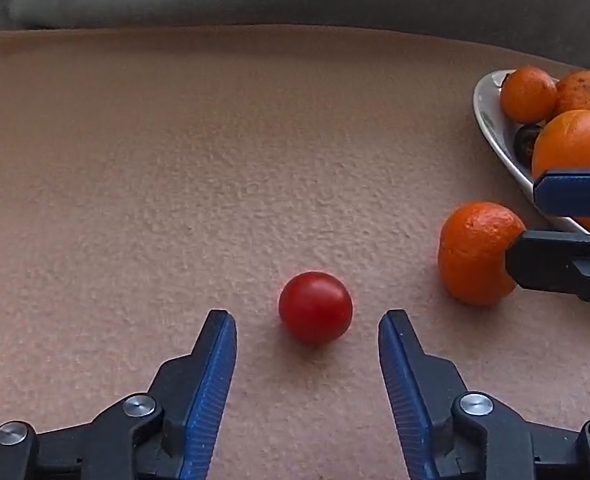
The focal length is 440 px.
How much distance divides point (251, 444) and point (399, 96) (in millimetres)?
216

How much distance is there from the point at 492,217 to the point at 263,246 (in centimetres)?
8.9

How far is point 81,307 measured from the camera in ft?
0.466

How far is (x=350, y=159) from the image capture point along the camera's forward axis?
0.699 ft

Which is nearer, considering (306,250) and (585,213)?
(585,213)

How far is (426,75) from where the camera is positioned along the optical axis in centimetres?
27.8

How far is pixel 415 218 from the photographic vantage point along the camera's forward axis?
0.196m

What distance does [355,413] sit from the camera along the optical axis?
135 millimetres

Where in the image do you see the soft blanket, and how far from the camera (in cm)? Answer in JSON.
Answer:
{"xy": [31, 198], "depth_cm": 16.5}

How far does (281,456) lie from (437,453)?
6.5cm

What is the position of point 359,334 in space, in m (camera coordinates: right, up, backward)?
(0.023, -0.034, -0.155)

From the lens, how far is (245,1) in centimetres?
23.9

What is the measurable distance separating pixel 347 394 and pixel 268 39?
223 mm

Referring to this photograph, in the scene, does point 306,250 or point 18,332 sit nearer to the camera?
point 18,332

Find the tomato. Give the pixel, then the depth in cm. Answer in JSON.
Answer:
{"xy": [315, 318], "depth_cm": 13.9}

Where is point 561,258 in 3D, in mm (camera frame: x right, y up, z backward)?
(76, -7, -110)

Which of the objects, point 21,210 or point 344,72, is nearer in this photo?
point 21,210

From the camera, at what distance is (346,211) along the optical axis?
191 millimetres

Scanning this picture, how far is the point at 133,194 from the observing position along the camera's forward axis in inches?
6.97
